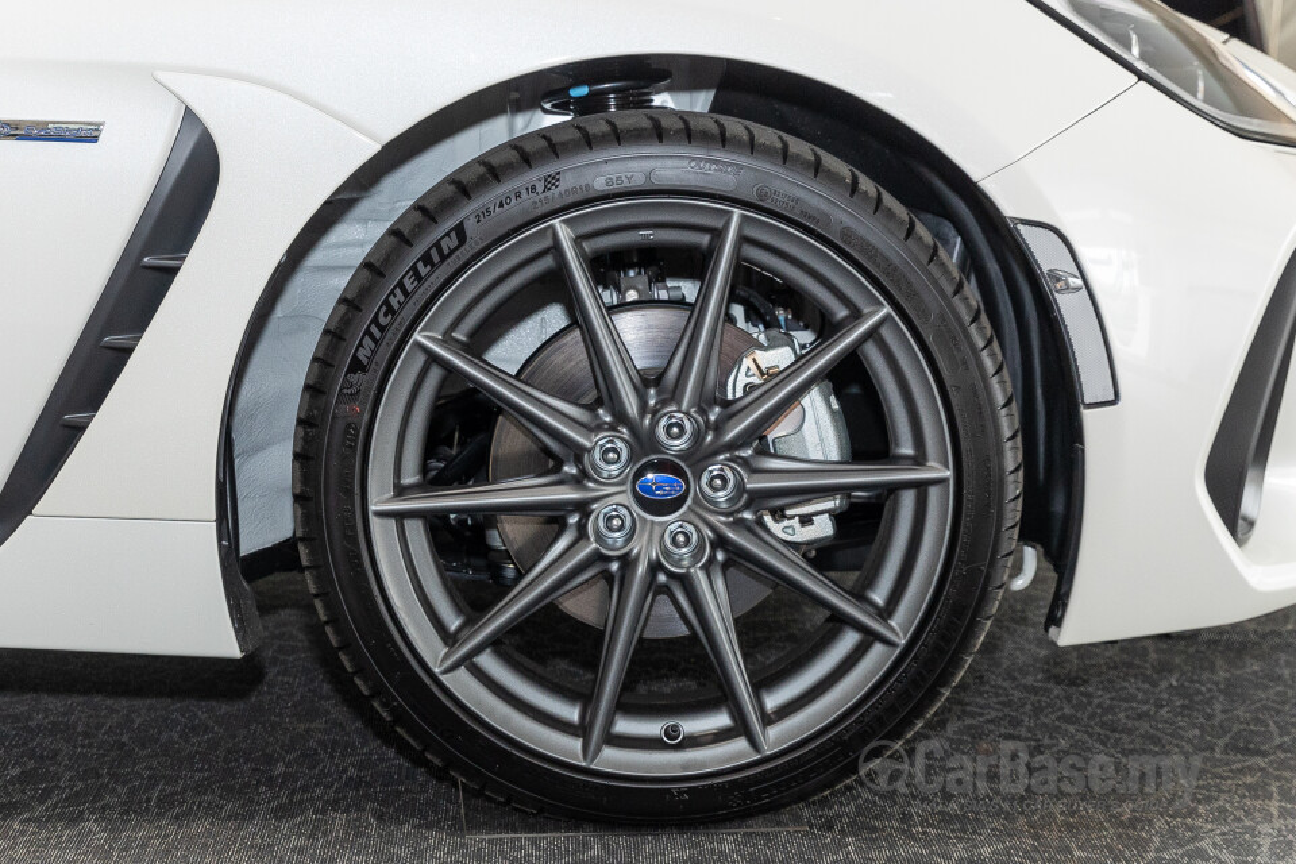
Question: is the tire @ (419, 575) further away than 0.55 m from cam
[a] Yes [b] No
Answer: [a]

Question: How far off is the brake rotor @ (579, 388) from whoever took this picture?
[a] 0.94 m [b] 1.43 m
Answer: [b]

Question: What's the camera's distance to the black tire @ (574, 186)?
[a] 9.64 m [b] 2.49 m [c] 1.27 m [d] 4.90 m
Answer: [c]

Question: If I'm looking through this camera, how far away is the brake caliper @ (798, 435)?
[a] 1.41 m [b] 0.70 m [c] 0.99 m [d] 2.01 m
Answer: [a]

Question: Find the depth of the spot at (347, 629).
[a] 5.08 m [b] 1.33 m [c] 3.25 m [d] 2.08 m
Answer: [b]

Question: the depth at the spot at (1269, 475)?
[a] 2.68 m [b] 1.38 m [c] 0.71 m [d] 0.36 m
Answer: [b]

Question: What distance is the spot at (856, 678) from the camera at?
[a] 1.35 m [b] 0.65 m
Answer: [a]

